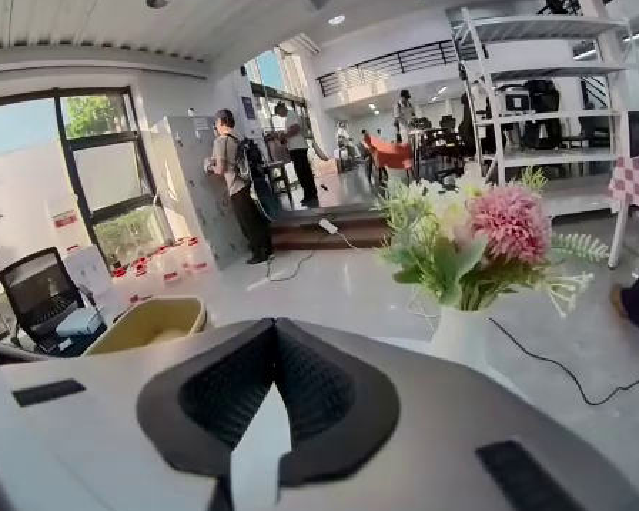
**Question:** From this vantage point, how far off is point x=261, y=166?
1) 3.4 feet 2) 6.8 feet 3) 13.6 feet 4) 27.4 feet
**Answer:** 2

**Question:** distance from camera to point x=89, y=154?
1) 2.2 feet 2) 4.3 feet 3) 8.5 feet
**Answer:** 2

**Question:** Relative to the camera, is point x=438, y=263 farther off than point x=313, y=239?
1) No 2) Yes
**Answer:** 1

**Question:** how far away is point x=153, y=204 from the camera in this shot
1) 7.1 feet 2) 4.2 feet
**Answer:** 1

**Question:** Check whether the distance from the camera to point x=117, y=164 exceeds 3.9 feet.
1) No 2) Yes
**Answer:** 2

**Question:** Compute the depth of point x=103, y=216 in camera coordinates.
1) 0.6 feet 2) 1.3 feet 3) 2.5 feet 4) 5.2 feet
**Answer:** 4

**Question:** Q: distance between point x=117, y=164 and point x=103, y=216?
1) 1.2 feet 2) 0.4 feet 3) 2.1 feet 4) 0.6 feet
**Answer:** 3

**Question:** Roughly how far is point x=153, y=204 from point x=261, y=166 in the actual scene?
1) 2.6 feet 2) 18.9 feet 3) 5.0 feet 4) 9.7 feet
**Answer:** 3

